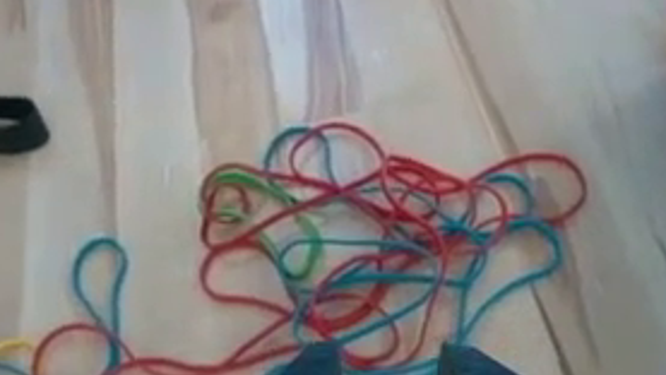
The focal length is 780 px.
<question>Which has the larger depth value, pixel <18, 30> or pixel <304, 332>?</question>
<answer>pixel <18, 30></answer>
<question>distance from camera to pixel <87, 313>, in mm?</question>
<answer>345</answer>
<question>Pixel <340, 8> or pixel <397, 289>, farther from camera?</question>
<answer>pixel <340, 8></answer>
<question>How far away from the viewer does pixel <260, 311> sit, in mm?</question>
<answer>331</answer>
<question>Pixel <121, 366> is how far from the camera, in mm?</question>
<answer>325</answer>
